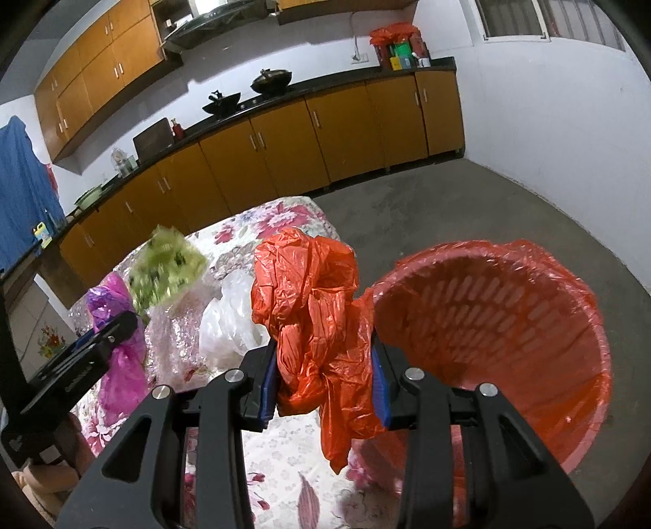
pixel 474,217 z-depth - 111.3 centimeters
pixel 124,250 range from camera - 168.1 centimeters
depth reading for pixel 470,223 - 109.3 centimeters
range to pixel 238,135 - 140.8 centimeters
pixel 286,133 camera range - 146.1 centimeters
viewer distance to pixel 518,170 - 117.4 centimeters
